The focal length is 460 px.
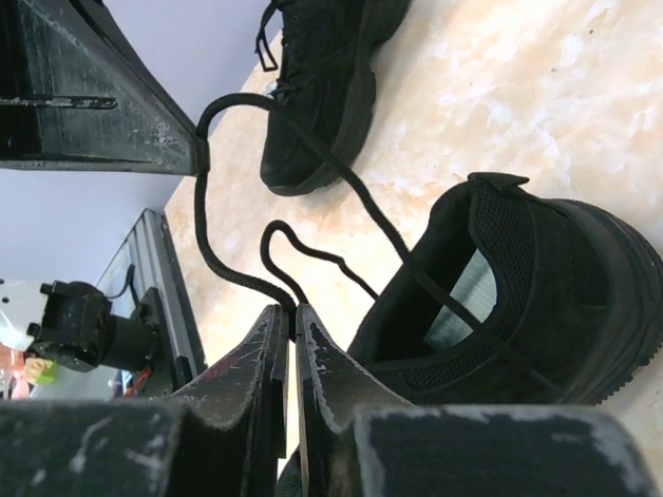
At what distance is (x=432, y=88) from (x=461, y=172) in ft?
0.323

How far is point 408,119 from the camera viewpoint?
403mm

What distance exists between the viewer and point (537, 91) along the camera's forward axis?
0.322 metres

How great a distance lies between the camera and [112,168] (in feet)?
0.525

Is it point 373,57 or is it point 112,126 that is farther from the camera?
point 373,57

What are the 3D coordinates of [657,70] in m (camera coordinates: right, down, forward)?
(0.186, -0.102, 0.271)

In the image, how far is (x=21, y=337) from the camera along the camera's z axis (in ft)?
1.449

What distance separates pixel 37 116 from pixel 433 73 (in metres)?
0.326

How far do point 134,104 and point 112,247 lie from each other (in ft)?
2.416

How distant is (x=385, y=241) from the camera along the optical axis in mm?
370

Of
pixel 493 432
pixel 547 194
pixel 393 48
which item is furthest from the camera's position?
pixel 393 48

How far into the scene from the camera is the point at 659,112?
262 mm

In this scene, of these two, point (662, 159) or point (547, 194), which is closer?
point (662, 159)

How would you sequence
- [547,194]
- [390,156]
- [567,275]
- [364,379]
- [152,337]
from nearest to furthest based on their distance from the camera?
[364,379]
[567,275]
[547,194]
[390,156]
[152,337]

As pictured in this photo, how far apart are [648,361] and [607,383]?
2.3 centimetres

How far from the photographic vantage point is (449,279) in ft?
0.757

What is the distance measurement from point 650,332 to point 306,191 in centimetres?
28.6

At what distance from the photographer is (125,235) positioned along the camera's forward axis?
2.649 feet

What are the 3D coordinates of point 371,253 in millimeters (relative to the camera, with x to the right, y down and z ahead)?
(32, 4, 376)

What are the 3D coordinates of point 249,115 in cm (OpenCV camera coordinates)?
(-11.5, -18.6, 63.3)

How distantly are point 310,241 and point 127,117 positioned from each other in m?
0.288

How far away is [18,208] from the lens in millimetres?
701
